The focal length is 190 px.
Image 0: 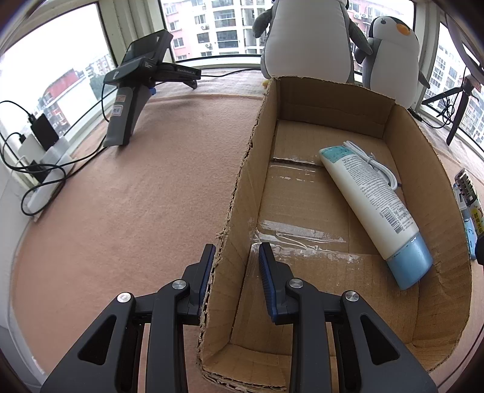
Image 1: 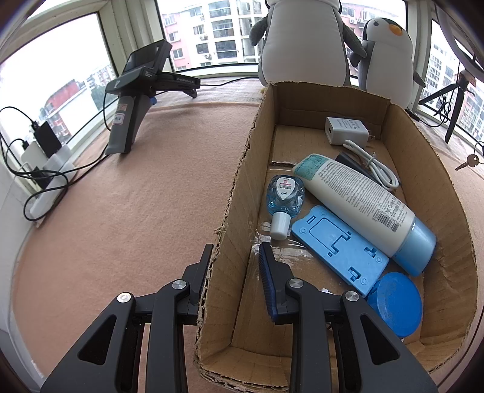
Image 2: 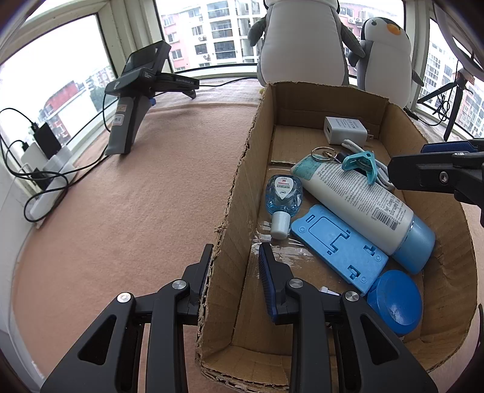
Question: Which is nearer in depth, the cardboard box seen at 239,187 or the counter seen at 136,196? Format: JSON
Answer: {"answer": "cardboard box"}

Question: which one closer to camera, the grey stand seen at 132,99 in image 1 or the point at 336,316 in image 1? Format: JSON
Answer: {"answer": "point at 336,316 in image 1"}

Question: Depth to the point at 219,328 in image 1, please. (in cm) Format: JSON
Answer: {"answer_cm": 7.3}

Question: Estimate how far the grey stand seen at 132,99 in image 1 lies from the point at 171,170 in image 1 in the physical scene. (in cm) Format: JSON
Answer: {"answer_cm": 15.0}

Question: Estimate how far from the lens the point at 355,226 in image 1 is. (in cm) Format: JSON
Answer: {"answer_cm": 11.8}

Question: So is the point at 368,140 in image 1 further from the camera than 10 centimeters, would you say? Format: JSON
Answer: {"answer": true}

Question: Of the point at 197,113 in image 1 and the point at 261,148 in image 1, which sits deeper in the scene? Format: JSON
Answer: {"answer": "point at 197,113 in image 1"}

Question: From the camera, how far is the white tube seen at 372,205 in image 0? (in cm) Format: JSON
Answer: {"answer_cm": 11.1}

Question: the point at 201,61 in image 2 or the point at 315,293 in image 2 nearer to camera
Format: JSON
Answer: {"answer": "point at 315,293 in image 2"}

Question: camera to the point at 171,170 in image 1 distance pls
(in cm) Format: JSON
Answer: {"answer_cm": 20.1}

